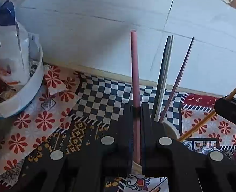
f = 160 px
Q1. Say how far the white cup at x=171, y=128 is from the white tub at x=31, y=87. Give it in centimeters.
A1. It's about 24.3 cm.

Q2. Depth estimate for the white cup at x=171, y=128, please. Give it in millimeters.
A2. It's 239 mm away.

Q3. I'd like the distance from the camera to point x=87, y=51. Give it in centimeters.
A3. Its depth is about 32.0 cm.

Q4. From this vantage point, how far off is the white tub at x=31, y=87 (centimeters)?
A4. 26.3 cm, roughly.

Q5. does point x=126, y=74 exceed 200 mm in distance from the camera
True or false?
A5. True.

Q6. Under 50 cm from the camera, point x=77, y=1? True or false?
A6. True.

